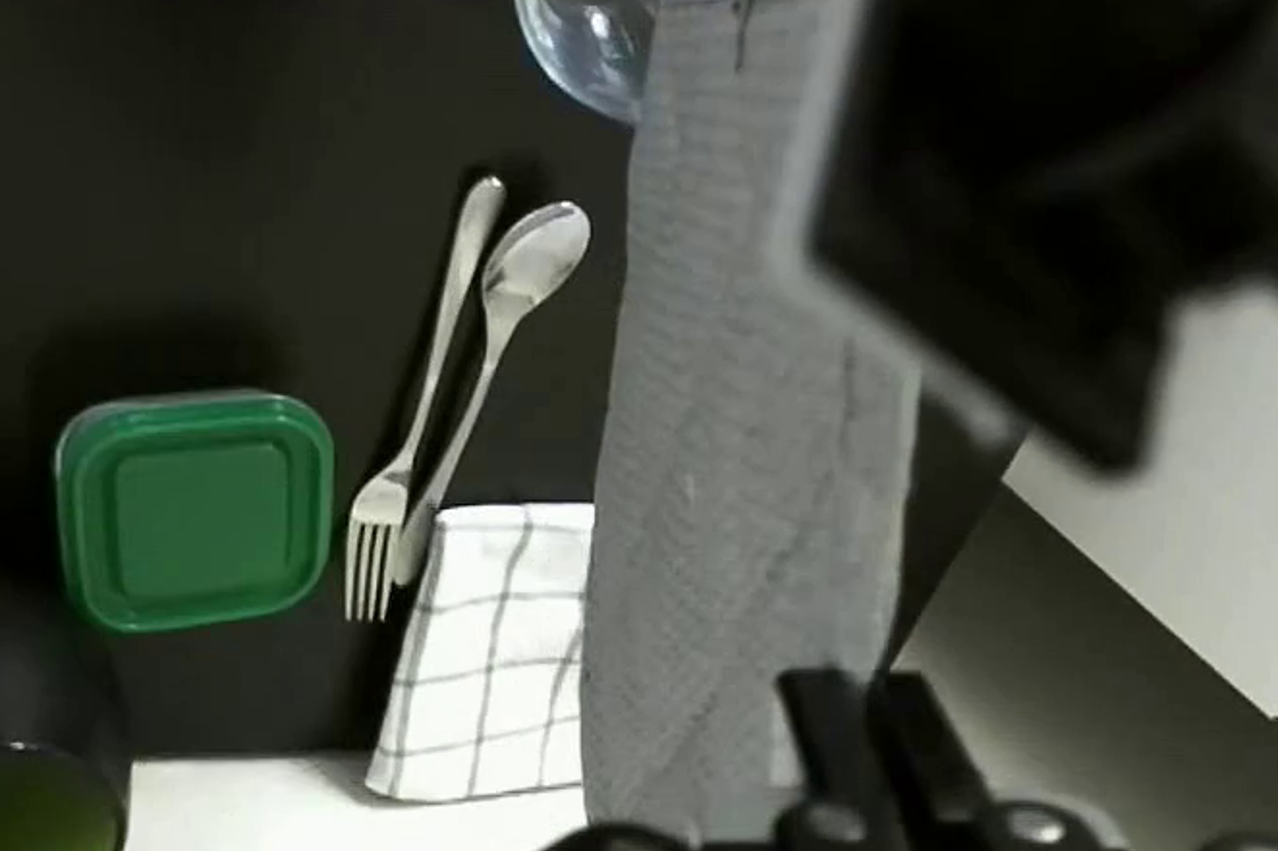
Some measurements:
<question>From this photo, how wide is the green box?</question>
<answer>91 mm</answer>
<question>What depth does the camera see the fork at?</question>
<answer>547 mm</answer>
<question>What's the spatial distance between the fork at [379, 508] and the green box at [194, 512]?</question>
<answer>87 mm</answer>
